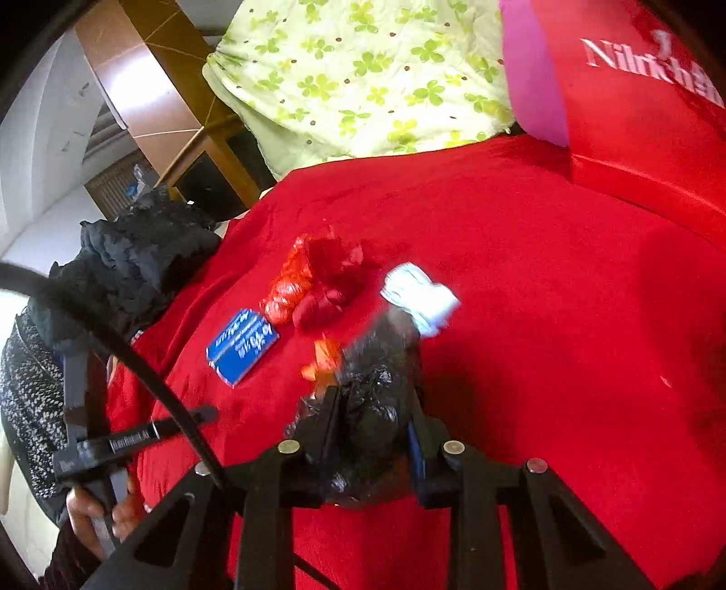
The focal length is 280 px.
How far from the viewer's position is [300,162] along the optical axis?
91.6 cm

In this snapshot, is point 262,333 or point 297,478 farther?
point 262,333

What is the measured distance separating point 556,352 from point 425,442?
13.4 centimetres

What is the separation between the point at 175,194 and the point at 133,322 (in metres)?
0.72

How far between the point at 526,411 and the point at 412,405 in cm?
9.4

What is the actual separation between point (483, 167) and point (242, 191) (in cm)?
87.2

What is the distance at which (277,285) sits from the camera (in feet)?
1.04

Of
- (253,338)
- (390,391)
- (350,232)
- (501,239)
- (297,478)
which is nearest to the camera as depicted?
(297,478)

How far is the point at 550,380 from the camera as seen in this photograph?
149 mm

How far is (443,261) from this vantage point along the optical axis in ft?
0.90

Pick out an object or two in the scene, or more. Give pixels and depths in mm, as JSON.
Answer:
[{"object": "carton", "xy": [243, 347], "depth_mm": 301}, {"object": "crumpled black plastic bag", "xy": [377, 409], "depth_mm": 103}, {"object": "orange wrapper", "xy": [325, 359], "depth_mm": 226}, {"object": "red-orange wrapper", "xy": [288, 291], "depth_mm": 305}, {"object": "white-blue wrapper", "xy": [420, 295], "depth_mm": 211}]

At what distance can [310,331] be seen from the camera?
29.6 centimetres

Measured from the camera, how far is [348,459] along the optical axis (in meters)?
0.10

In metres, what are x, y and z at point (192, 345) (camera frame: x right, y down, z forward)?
(-0.345, 0.049, 0.469)

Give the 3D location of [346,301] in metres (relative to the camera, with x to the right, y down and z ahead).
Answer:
(-0.022, -0.020, 0.298)

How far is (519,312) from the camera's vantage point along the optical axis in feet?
0.63

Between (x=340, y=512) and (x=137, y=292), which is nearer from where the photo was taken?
(x=340, y=512)

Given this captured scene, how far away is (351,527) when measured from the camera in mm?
144
